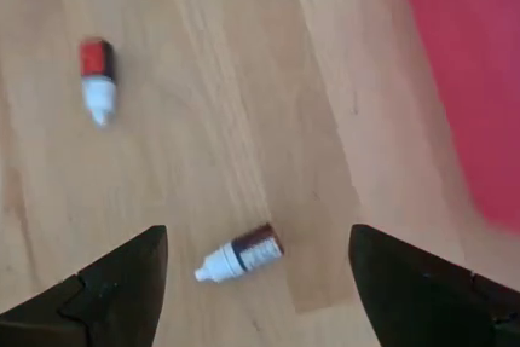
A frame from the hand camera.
A point one quarter of the way from the small bottle @ (254,249) toward the white cap @ (98,85) lies on which side of the small bottle @ (254,249), right or left?
Options: left | right
Answer: left
Loading items starting from the right side of the image, is the white cap @ (98,85) loaded before or after the small bottle @ (254,249)?
Options: before | after
Answer: after
